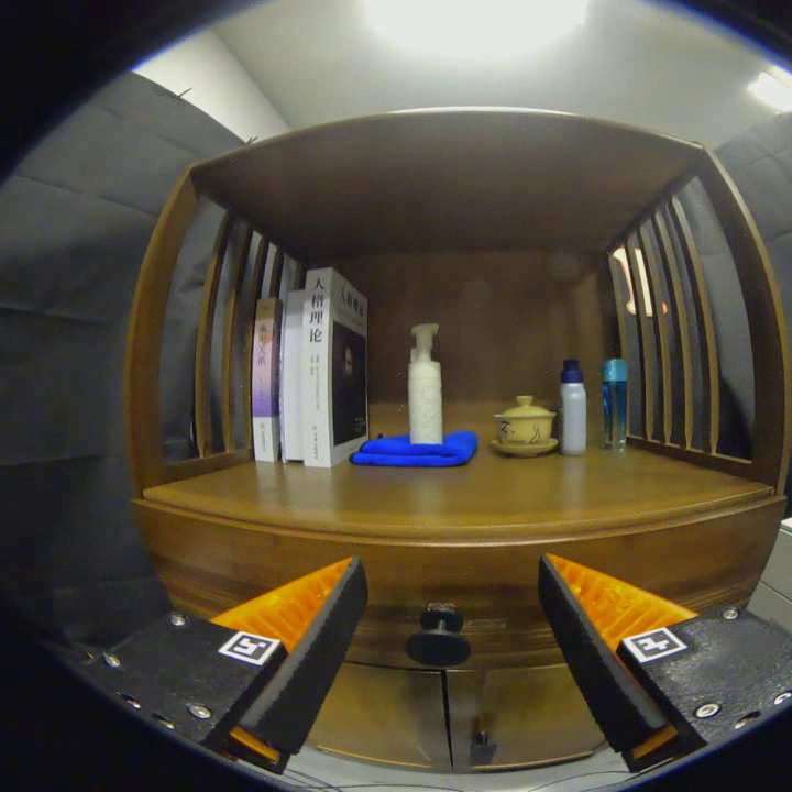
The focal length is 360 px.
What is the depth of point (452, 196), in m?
0.365
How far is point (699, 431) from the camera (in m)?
0.330
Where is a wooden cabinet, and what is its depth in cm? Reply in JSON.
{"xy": [154, 363], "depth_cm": 24.0}
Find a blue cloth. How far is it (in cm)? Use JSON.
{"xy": [415, 450], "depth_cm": 40.6}
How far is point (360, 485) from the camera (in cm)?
31.5
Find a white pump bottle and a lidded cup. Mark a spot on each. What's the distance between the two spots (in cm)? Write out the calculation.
White pump bottle: at (425, 388), depth ≈ 45.1 cm
Lidded cup: at (525, 424), depth ≈ 43.7 cm
Offset in the image plane ≈ 13.4 cm
Depth offset = 45.1 - 43.7 = 1.4 cm
Distance = sqrt(offset in the image plane^2 + depth offset^2) = sqrt(13.4^2 + 1.4^2) = 13.5 cm
